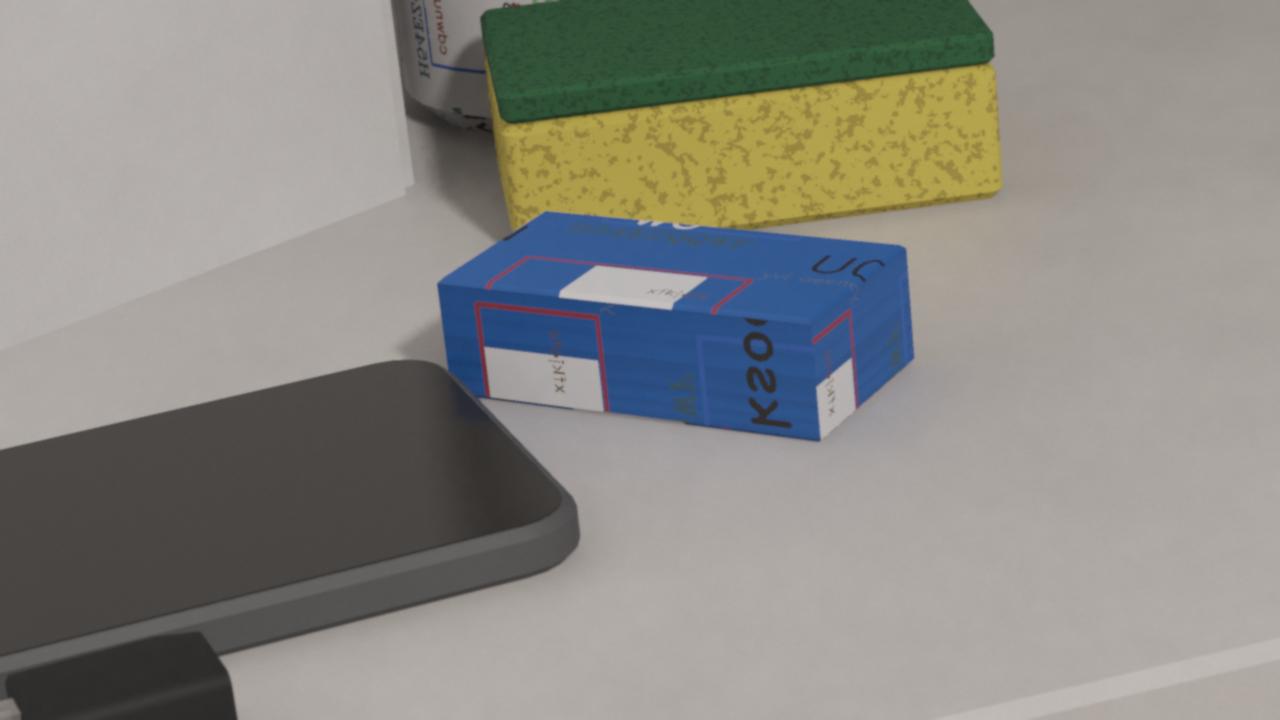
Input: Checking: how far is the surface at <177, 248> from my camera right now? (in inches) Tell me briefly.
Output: Close to 23.7 in.
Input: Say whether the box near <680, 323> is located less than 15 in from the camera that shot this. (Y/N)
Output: N
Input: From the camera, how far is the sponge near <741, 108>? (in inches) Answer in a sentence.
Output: It's roughly 23.2 in from the lens.
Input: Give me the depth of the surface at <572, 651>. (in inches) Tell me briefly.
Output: About 17.7 in from the camera.
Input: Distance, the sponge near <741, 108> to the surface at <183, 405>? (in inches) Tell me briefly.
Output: Approximately 4.6 in.
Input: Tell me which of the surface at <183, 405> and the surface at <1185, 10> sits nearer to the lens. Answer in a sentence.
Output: The nearer one is the surface at <183, 405>.
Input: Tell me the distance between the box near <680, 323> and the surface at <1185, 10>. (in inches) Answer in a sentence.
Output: The distance is about 9.1 in.
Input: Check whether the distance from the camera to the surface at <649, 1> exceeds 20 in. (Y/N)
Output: Y
